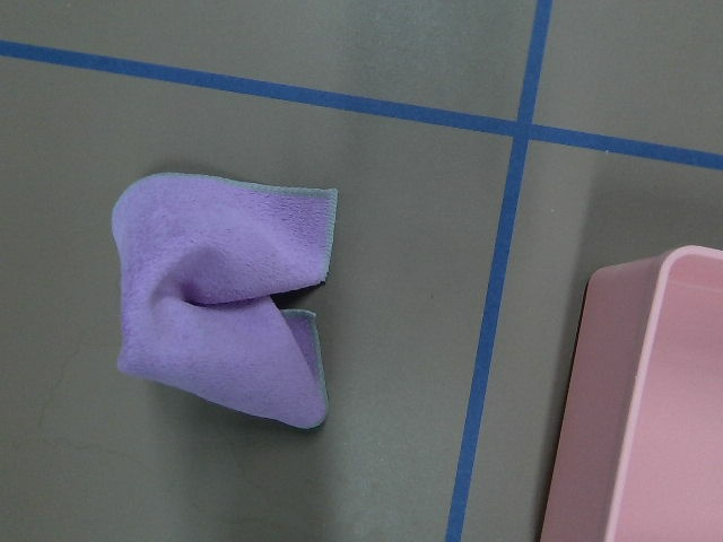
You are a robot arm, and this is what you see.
> how far away is the point at 304,227 from the pink tray @ 655,395
Answer in centimetres. Just the number.
25.7
> Depth reading at the pink tray @ 655,395, in centimetres? Just the number.
34.4
> Can you tell how far the point at 304,227 is from the camera, in centimetres? Just the number.
34.7
> depth of the point at 45,403
Answer in centimetres. Just the number.
35.6
